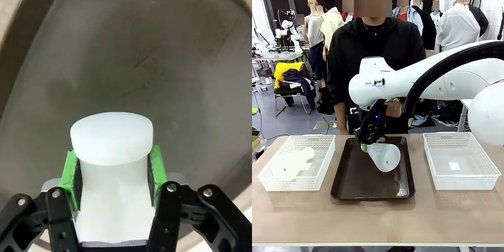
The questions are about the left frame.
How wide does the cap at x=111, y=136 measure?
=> 50 millimetres
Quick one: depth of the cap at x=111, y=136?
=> 125 millimetres
